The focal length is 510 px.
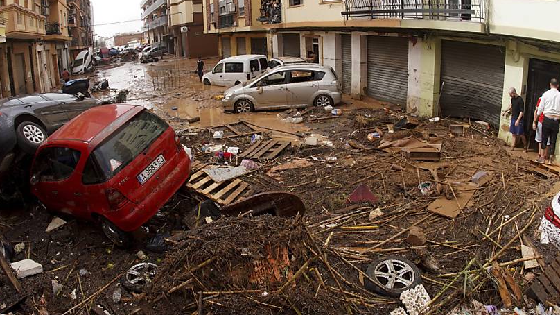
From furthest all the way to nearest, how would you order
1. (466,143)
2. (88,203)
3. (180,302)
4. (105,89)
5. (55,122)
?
(105,89), (466,143), (55,122), (88,203), (180,302)

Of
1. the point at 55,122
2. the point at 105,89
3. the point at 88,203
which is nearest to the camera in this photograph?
the point at 88,203

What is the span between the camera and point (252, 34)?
32.4 meters

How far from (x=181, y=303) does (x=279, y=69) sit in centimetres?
1277

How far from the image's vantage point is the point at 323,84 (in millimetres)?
17123

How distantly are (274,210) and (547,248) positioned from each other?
3.39 m

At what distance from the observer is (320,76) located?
17.2 m

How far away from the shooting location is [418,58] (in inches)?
636

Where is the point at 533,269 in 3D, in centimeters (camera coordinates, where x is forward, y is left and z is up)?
(604, -291, -129)

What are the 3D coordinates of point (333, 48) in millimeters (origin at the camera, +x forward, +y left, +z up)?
(21484, -2224, 4541)

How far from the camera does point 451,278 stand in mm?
6150

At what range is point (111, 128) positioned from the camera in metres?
7.32

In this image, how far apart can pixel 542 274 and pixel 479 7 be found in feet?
28.4

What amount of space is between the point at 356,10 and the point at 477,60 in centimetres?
554

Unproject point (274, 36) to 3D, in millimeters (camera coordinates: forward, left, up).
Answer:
(28058, 295, 6605)

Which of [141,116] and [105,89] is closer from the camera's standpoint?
[141,116]

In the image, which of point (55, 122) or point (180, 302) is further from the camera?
point (55, 122)

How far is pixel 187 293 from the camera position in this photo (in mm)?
5486

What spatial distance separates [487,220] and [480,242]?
2.11 ft

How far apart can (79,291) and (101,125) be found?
7.99 ft

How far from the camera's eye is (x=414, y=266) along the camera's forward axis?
622 cm

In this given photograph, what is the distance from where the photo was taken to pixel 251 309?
17.2 ft
